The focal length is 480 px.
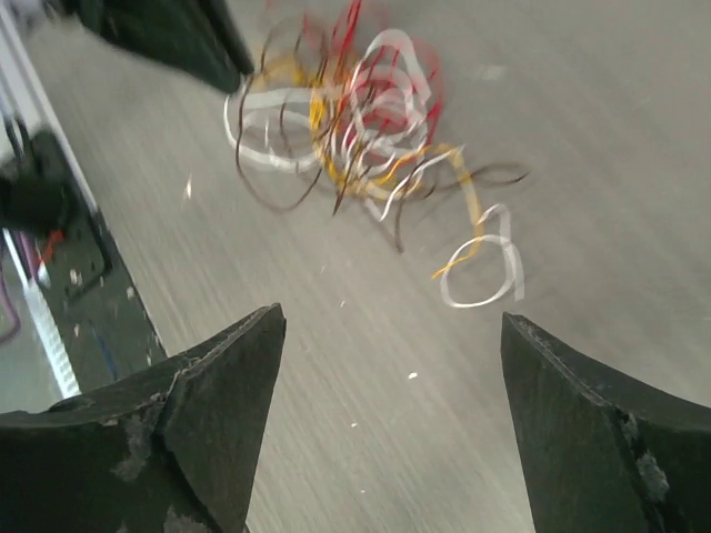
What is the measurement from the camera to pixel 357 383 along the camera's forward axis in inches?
14.93

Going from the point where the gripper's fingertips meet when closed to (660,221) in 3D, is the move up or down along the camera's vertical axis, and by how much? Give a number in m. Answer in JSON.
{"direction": "up", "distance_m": 0.048}

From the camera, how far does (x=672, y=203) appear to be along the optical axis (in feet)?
0.99

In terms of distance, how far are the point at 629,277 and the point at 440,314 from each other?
13.4cm

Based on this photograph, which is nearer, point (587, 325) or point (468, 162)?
point (587, 325)

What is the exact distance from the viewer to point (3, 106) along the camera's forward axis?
1.968ft

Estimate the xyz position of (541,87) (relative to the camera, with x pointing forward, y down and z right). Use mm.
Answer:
(347, -134, 140)

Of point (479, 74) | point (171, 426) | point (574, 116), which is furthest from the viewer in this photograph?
point (479, 74)

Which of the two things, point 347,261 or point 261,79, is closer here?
point 347,261

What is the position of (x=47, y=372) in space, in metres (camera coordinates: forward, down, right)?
(0.516, 0.108, -0.312)

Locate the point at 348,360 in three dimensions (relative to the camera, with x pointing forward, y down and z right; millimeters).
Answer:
(384, 75, -5)

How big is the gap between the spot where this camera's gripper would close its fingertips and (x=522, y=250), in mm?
222

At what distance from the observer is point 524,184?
34.4 cm

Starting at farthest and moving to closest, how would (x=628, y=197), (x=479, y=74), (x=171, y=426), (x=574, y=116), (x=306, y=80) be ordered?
(x=306, y=80) > (x=479, y=74) > (x=574, y=116) > (x=628, y=197) > (x=171, y=426)

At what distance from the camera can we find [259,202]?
43.9cm

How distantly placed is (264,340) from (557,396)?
0.08 m

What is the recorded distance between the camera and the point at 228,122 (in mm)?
464

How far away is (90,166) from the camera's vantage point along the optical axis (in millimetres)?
534

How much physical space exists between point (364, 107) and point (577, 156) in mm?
176

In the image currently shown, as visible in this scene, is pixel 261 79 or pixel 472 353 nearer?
pixel 472 353

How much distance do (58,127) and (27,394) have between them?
290 millimetres

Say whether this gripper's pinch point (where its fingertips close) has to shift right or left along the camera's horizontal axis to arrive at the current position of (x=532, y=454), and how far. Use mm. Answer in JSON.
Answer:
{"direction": "right", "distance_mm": 32}

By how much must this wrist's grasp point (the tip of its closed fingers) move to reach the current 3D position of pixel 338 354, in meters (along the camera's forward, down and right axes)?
(0.240, 0.054, -0.024)

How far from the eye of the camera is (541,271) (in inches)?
13.06

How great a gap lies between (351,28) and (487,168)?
180 mm

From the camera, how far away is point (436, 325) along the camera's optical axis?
14.12 inches

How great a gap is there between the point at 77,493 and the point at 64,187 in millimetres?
550
